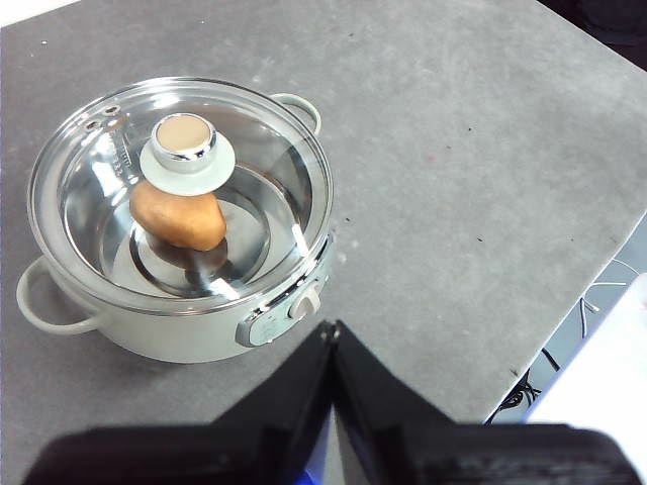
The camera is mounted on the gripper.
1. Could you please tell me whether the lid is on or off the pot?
On the pot
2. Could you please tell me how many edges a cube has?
Twelve edges
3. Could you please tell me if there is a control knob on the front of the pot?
Yes, there is a control knob on the front of the pot.
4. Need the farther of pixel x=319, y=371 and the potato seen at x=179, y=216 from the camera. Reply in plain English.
I'd go with the potato seen at x=179, y=216.
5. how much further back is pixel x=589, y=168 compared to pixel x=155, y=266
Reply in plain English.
0.20 meters, approximately.
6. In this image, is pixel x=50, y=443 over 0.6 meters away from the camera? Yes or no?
no
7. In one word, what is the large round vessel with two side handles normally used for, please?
Cooking
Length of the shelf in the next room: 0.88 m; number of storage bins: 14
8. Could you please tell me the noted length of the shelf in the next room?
The shelf in the next room is noted as 0.88 m long.
